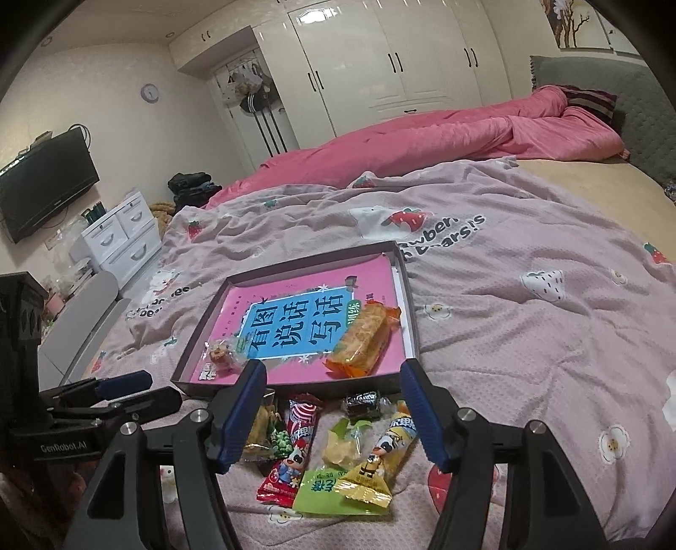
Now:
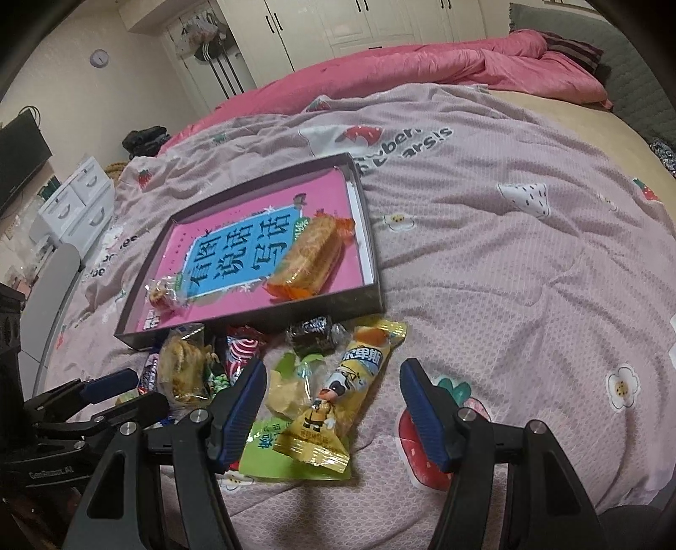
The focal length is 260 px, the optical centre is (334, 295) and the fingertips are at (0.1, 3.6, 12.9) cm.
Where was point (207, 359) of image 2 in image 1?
[271, 417]
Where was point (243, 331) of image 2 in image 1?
[304, 397]
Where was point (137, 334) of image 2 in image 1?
[195, 384]
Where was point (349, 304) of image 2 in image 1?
[395, 383]
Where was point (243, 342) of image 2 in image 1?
[304, 406]
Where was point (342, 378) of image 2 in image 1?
[390, 440]
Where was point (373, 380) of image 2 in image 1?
[411, 442]
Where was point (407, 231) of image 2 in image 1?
[444, 320]
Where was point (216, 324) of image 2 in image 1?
[279, 389]
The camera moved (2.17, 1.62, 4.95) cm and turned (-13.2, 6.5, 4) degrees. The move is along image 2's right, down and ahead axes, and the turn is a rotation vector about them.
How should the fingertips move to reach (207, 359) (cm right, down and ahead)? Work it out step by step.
Match in image 1: (271, 417)
Lens distortion: too large to triangulate
Estimated depth ≈ 18.3 cm
Right of the camera ≈ -10.1 cm
Down from the camera ≈ 5.0 cm
From the fingertips = (right, down, depth) − fingertips = (-10.1, 5.0, 18.3) − (0.1, 3.6, 12.9) = (-10.2, 1.4, 5.4) cm
Is that point where the fingertips would close? no
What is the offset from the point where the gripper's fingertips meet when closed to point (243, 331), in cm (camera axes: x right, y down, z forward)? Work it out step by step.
Match in image 1: (304, 397)
Lens distortion: too large to triangulate
Estimated depth ≈ 20.0 cm
Right of the camera ≈ -7.3 cm
Down from the camera ≈ 2.9 cm
From the fingertips = (right, down, depth) − fingertips = (-7.3, 2.9, 20.0) − (0.1, 3.6, 12.9) = (-7.4, -0.7, 7.1) cm
Is that point where the fingertips would close? no
